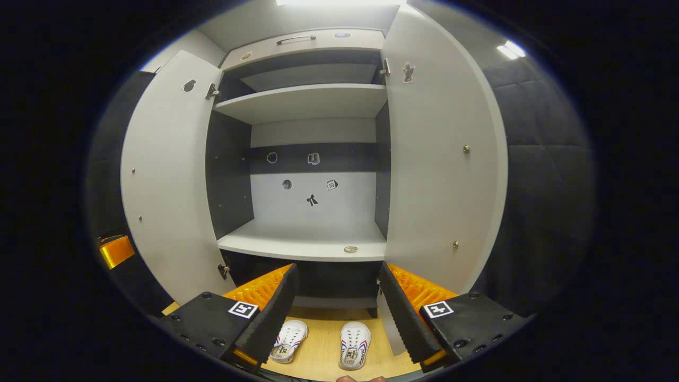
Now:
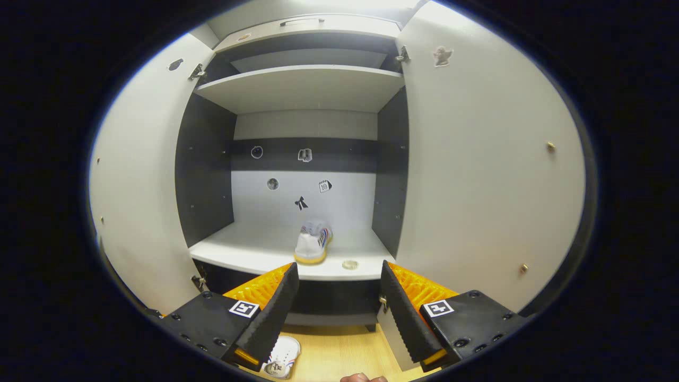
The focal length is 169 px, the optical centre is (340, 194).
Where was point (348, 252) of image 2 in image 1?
[350, 239]
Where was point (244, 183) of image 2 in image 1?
[262, 185]
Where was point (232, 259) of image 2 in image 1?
[254, 246]
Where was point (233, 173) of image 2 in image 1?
[252, 176]
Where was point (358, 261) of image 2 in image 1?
[358, 246]
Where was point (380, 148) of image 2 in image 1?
[378, 150]
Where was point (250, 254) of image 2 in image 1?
[269, 244]
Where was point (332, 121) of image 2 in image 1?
[335, 128]
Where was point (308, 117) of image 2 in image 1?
[314, 125]
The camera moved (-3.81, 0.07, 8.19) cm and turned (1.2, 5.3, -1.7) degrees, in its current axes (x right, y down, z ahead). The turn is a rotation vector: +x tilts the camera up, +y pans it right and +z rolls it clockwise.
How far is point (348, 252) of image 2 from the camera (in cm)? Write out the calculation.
In image 1: (350, 239)
Lens distortion: too large to triangulate
Depth ≈ 37.6 cm
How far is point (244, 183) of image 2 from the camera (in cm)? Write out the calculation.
In image 1: (262, 185)
Lens distortion: too large to triangulate
Depth ≈ 52.2 cm
